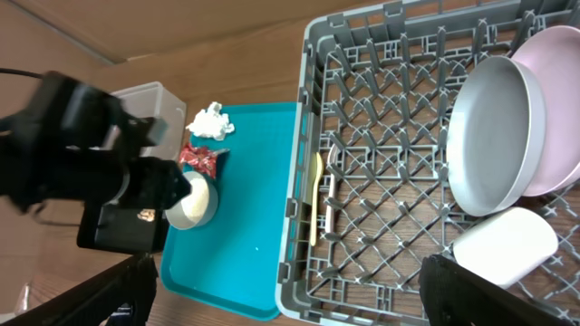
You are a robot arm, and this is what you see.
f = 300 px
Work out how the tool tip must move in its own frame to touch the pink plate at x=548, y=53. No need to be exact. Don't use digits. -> twenty-nine centimetres right, then five centimetres up, then twenty-eight centimetres forward
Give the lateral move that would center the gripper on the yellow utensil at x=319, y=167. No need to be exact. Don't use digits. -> five centimetres right
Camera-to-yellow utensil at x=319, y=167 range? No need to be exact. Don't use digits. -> fifty-one centimetres
